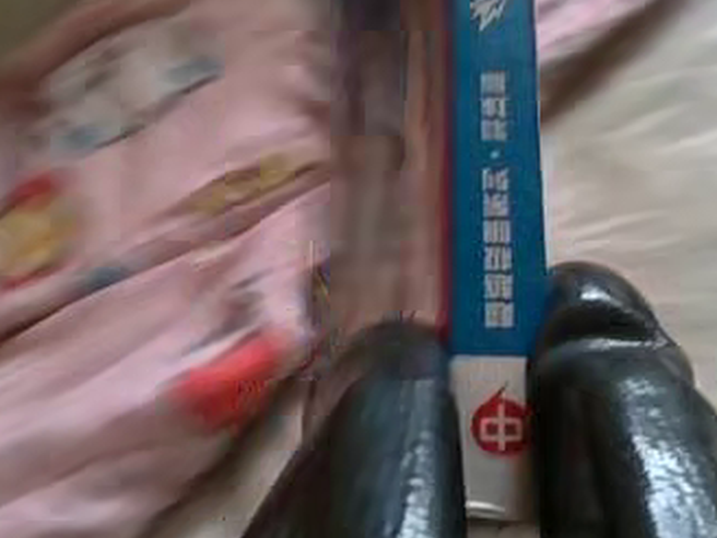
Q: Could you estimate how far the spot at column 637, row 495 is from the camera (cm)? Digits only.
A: 6.0
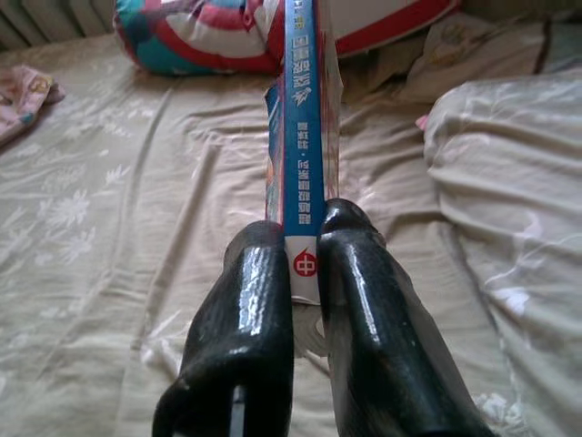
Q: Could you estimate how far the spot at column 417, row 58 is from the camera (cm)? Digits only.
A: 68.1
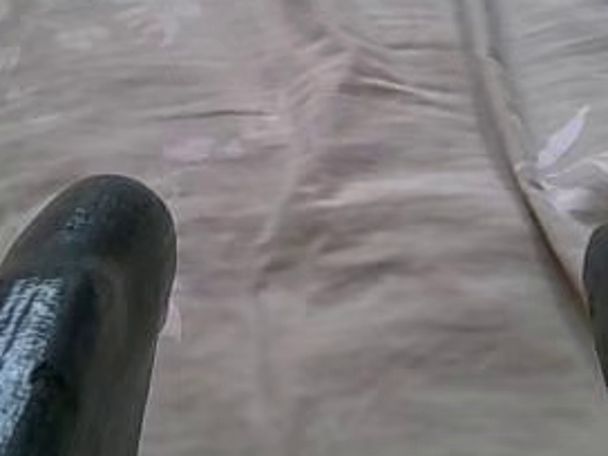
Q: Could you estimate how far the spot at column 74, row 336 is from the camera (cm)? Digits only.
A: 6.8
